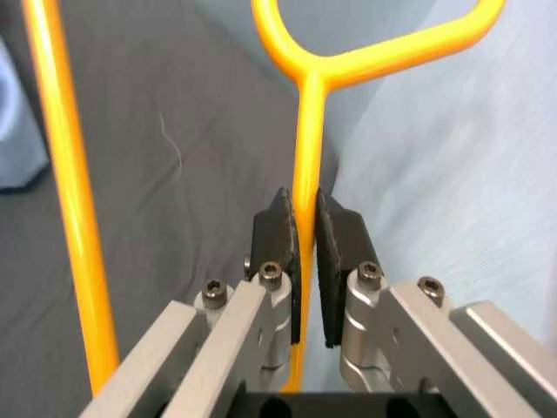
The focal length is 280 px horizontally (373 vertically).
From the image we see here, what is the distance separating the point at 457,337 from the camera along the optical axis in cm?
6.1

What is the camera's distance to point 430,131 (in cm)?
20.6

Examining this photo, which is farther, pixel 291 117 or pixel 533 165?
pixel 291 117

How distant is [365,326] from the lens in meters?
0.08

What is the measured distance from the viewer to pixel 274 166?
1.248 ft

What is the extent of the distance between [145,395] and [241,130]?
0.34 meters

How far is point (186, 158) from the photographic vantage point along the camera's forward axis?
318 mm

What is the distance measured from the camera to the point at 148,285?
24.9cm

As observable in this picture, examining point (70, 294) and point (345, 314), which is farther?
point (70, 294)

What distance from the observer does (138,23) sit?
0.38 meters

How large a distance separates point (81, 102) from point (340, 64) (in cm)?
28.8

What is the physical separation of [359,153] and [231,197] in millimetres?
164

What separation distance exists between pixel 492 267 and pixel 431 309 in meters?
0.11

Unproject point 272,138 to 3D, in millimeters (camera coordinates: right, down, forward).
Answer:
(-4, -78, 406)

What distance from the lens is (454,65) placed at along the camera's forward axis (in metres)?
0.22

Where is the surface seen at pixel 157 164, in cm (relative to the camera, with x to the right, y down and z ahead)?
(-12.5, -3.7, 29.8)

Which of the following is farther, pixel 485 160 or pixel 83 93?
pixel 83 93

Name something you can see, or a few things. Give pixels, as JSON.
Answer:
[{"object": "orange hanger", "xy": [304, 131]}]
